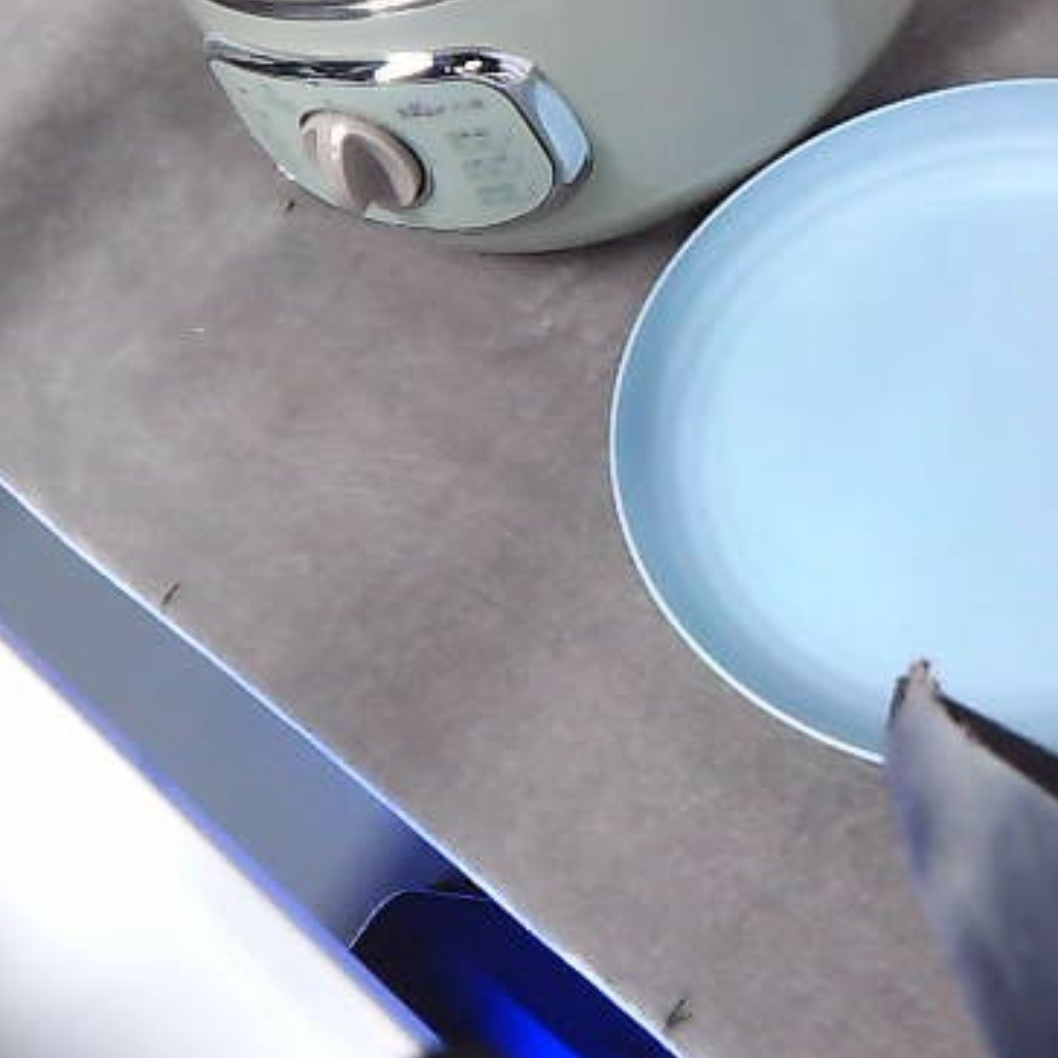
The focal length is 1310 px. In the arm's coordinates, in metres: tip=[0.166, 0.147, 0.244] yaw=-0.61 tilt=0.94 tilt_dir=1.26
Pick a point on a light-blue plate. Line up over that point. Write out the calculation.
Light-blue plate: at (978, 396)
Spot straight below the gripper: (781, 1002)
Gap right in the picture ≈ 0.075 m
Gap up in the picture ≈ 0.151 m
Picture right, in the arm's axes = (cos(yaw), sin(yaw)) = (cos(-0.61), sin(-0.61)) = (0.820, -0.573)
Picture up, in the arm's axes = (-sin(yaw), cos(yaw)) = (0.573, 0.820)
Move = gap right × picture right + gap up × picture up = 0.075 × (0.820, -0.573) + 0.151 × (0.573, 0.820) = (0.148, 0.081) m
New position = tip + move = (0.166, 0.147) + (0.148, 0.081) = (0.314, 0.228) m
Distance to move = √(0.148² + 0.081²) = 0.169 m
Lined up already (within 0.02 m)? 0.169 ≥ 0.02, so no
